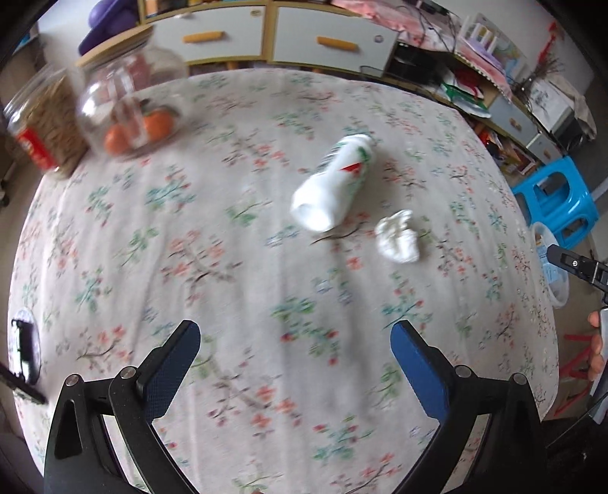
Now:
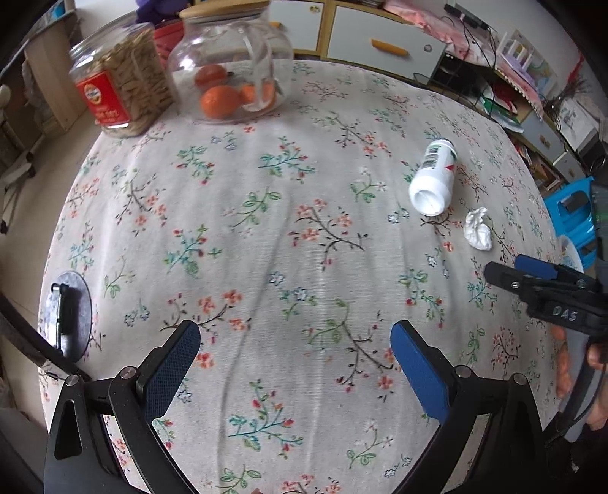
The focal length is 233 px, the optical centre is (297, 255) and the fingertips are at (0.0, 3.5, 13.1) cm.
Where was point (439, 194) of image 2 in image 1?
[321, 205]
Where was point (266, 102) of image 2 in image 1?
[152, 133]
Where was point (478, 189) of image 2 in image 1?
[413, 185]
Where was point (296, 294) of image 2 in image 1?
[166, 330]
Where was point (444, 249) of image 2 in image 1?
[346, 268]
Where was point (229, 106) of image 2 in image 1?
[126, 143]
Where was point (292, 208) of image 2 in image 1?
[167, 243]
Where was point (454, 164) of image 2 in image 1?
[362, 162]
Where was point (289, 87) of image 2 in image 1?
[192, 107]
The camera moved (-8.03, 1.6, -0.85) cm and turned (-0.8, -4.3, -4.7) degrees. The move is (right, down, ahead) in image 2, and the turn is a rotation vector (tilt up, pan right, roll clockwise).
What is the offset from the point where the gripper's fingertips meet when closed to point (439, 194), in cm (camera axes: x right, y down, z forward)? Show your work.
Same point in image 1: (321, 205)
Lens distortion: too large to triangulate
Estimated depth ≈ 15.2 cm
Right of the camera ≈ 11.0 cm
Down from the camera ≈ -4.8 cm
Offset = (right, down, depth) - fingertips = (11.0, -4.8, 15.2) - (0.0, 3.5, 13.1) = (11.0, -8.3, 2.1) cm
Would closing now pinch that exact spot? no
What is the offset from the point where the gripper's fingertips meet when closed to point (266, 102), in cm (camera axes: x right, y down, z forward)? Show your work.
Same point in image 1: (152, 133)
Lens distortion: too large to triangulate
Estimated depth ≈ 16.6 cm
Right of the camera ≈ -2.6 cm
Down from the camera ≈ -13.0 cm
Offset = (right, down, depth) - fingertips = (-2.6, -13.0, 16.6) - (0.0, 3.5, 13.1) = (-2.6, -16.5, 3.5) cm
Would closing now pinch that exact spot? no
